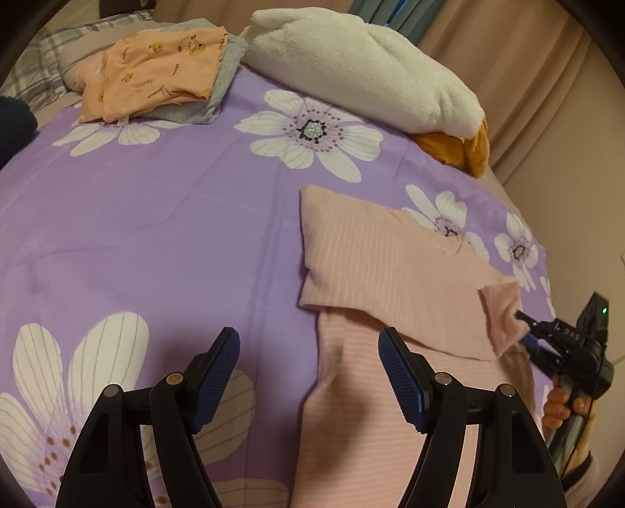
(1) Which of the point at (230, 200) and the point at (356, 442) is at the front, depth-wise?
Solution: The point at (356, 442)
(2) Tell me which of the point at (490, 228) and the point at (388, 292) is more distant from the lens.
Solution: The point at (490, 228)
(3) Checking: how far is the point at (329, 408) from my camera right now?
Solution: Roughly 0.139 m
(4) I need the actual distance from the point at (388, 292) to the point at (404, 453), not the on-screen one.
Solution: Roughly 0.138 m
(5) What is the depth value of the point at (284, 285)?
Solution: Roughly 0.189 m
